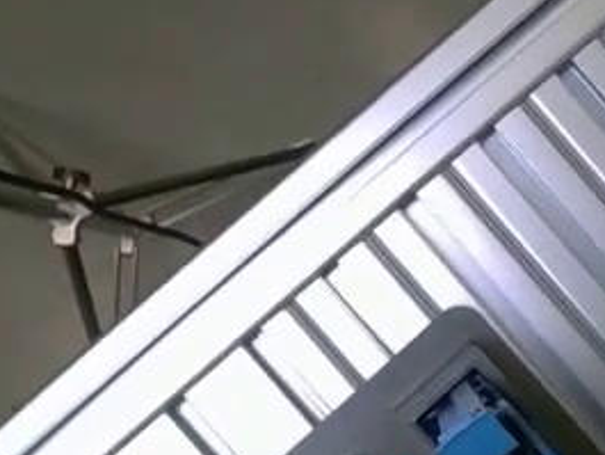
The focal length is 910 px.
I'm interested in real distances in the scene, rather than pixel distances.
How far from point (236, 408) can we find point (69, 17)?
95.1 cm

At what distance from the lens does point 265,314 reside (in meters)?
0.35

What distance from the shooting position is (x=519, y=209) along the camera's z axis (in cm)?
34.6

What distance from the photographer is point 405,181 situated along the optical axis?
0.35 m

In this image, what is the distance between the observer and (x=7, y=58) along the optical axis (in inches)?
47.55

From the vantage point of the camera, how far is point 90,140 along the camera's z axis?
3.871 feet

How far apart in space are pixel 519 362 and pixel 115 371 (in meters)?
0.16

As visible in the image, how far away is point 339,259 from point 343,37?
0.84 m

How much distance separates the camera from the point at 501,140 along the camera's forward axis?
1.155 feet

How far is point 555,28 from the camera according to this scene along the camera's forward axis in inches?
13.93

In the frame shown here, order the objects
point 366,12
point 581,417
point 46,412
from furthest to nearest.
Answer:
point 366,12 > point 46,412 > point 581,417

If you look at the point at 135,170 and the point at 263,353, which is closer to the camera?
the point at 263,353

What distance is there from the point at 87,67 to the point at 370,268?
91.4 centimetres

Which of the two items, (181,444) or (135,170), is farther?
(135,170)

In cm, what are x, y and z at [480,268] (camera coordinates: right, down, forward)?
(6.9, 1.6, 34.5)

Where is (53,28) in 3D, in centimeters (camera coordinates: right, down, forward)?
(-30.5, -24.3, 120.4)

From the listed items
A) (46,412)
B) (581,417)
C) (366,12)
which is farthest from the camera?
(366,12)

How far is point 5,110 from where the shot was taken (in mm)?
1199

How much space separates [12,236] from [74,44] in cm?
25.2

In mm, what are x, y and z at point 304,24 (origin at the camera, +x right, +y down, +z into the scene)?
(7, -249, 1165)

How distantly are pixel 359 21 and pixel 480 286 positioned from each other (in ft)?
2.82

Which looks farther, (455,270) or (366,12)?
(366,12)

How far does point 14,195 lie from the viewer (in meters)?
1.20
